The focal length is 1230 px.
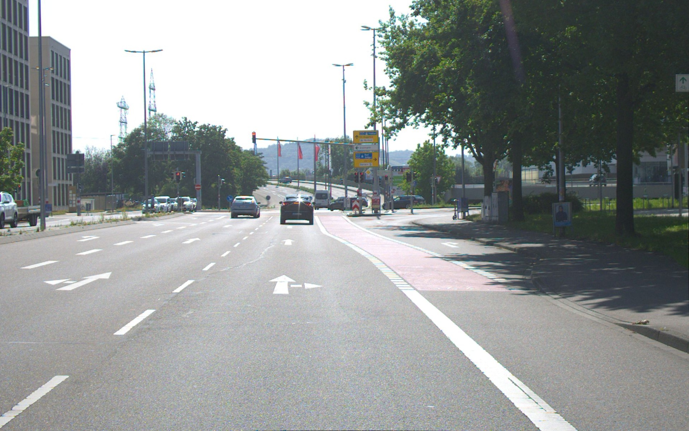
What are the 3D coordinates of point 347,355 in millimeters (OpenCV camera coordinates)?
(55, 1380, 11812)

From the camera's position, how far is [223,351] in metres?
12.3

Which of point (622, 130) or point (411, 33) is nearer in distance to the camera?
point (622, 130)

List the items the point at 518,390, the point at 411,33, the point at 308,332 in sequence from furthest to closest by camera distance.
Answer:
the point at 411,33 > the point at 308,332 > the point at 518,390

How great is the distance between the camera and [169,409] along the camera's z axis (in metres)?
8.86

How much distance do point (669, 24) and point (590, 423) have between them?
17.7 m

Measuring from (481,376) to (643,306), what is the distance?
23.1 feet

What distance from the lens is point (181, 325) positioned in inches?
567

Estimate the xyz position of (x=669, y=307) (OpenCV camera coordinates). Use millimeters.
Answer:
(4398, 1283, 16507)

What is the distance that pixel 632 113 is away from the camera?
130ft

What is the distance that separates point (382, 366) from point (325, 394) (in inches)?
67.2

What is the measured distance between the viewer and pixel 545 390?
9664 millimetres

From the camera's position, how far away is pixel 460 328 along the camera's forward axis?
14275 mm

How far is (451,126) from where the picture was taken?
63097mm

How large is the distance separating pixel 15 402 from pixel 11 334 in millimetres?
4394

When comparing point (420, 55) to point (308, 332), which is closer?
point (308, 332)

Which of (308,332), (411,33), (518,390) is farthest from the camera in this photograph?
(411,33)

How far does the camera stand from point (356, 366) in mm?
11022

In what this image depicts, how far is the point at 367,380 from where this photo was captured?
10.2m

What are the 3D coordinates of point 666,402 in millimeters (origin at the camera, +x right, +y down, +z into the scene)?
(2410, 1412, 9130)

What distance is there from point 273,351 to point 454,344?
1885 mm

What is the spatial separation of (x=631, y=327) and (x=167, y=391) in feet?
22.5

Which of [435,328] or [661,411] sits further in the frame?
[435,328]
